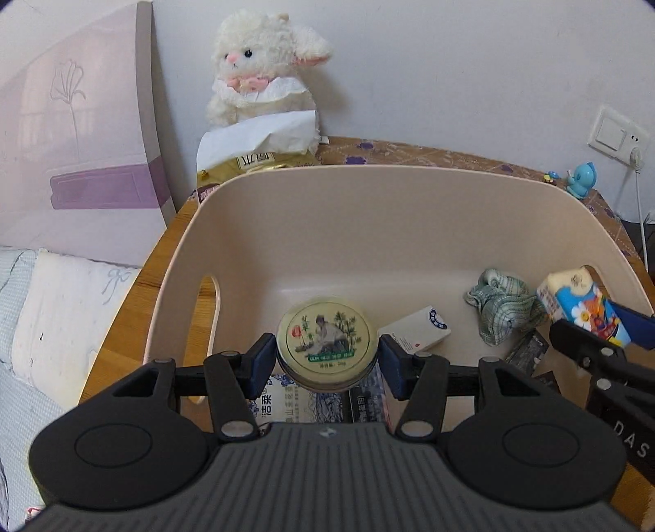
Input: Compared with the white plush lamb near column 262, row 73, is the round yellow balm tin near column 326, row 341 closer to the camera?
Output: Yes
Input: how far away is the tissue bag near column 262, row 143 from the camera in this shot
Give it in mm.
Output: 285
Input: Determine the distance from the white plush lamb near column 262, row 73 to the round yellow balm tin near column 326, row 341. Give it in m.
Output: 0.330
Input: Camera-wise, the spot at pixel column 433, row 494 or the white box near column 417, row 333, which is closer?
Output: spot at pixel column 433, row 494
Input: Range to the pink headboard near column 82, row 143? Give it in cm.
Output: 40.8
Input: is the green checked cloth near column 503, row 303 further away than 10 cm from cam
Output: Yes
